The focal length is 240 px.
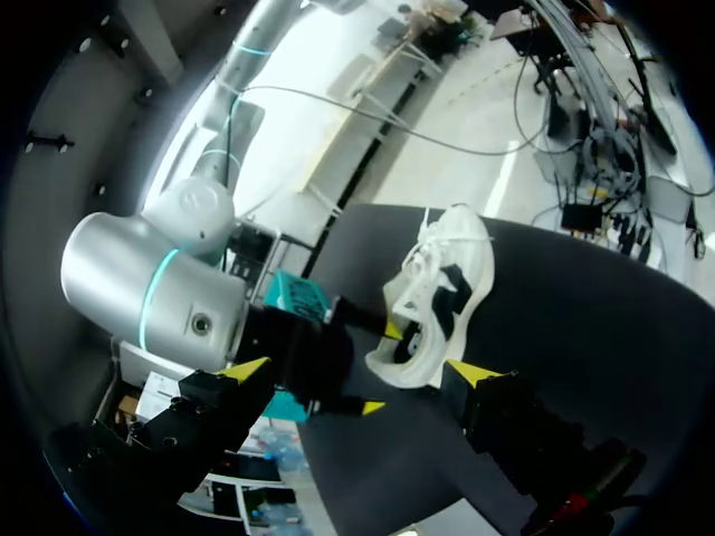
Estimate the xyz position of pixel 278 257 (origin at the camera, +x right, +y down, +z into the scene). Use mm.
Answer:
(-1097, -228, 3120)

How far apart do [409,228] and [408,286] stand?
0.251 metres

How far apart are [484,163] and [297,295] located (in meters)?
1.538

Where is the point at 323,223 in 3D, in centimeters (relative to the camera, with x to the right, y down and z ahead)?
(-48.6, -69.5, 320.8)

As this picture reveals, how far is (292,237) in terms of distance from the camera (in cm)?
296.9

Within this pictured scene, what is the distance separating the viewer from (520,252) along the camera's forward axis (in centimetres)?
27.6

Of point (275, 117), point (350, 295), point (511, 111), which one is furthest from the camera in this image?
point (275, 117)

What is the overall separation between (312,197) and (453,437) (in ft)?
10.270

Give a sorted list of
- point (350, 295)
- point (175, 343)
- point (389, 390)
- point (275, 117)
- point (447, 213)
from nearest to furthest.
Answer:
point (175, 343) < point (447, 213) < point (389, 390) < point (350, 295) < point (275, 117)

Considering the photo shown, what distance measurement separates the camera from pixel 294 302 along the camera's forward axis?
61.8 cm

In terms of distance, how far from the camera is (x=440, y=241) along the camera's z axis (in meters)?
0.315

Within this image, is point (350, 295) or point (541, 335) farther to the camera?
point (350, 295)

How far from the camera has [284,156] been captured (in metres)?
2.695

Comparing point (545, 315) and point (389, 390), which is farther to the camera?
point (389, 390)

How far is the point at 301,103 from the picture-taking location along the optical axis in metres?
2.512

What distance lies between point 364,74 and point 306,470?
4.905 metres

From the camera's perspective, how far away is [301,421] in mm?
561

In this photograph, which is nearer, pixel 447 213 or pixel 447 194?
pixel 447 213

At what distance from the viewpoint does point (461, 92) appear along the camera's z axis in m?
1.876

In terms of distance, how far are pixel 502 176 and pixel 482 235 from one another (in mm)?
1268

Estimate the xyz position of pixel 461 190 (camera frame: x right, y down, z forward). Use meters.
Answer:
(0.738, -0.597, 1.497)

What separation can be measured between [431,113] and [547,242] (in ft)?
9.281

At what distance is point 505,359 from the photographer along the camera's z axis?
242 mm
